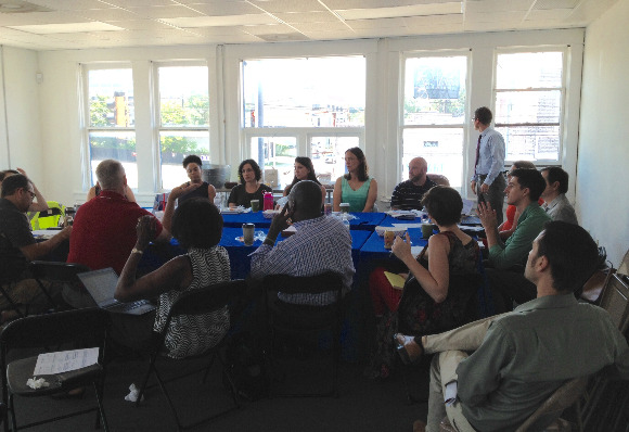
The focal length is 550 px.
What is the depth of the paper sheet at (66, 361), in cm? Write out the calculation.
Endpoints: (34, 366), (99, 357)
Physical size ≈ 29.2 cm
Apparent size = √((99 − 34)² + (366 − 357)²) = 66 px
Distance from the camera = focal length × physical size ÷ apparent size = 550 × 29.2 ÷ 66 = 243.3 cm
